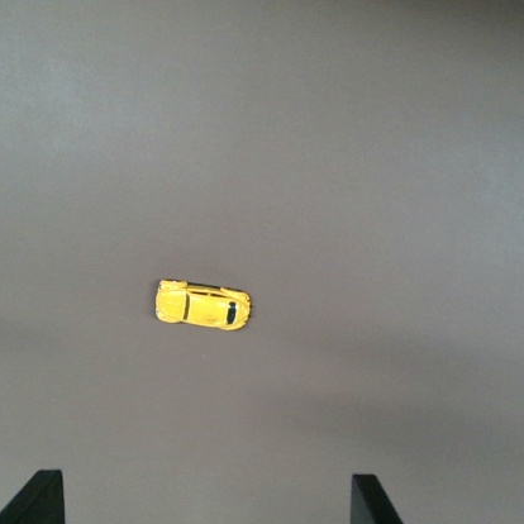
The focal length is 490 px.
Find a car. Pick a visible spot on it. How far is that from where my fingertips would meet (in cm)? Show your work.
Where the fingertips would meet: pixel (211, 484), depth: about 16.4 cm
Car: pixel (204, 305), depth: about 54.0 cm
Ahead = object depth - fingertip depth = 54.0 - 16.4 = 37.6 cm
Right of the fingertips: about -3.2 cm
Down from the fingertips: about -6.0 cm
Distance = sqrt(ahead^2 + right^2 + down^2) = sqrt(37.6^2 + (-3.2)^2 + (-6.0)^2) = 38.2 cm
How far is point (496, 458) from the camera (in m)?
0.607
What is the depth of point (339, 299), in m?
0.570
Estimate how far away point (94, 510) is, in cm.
63.0
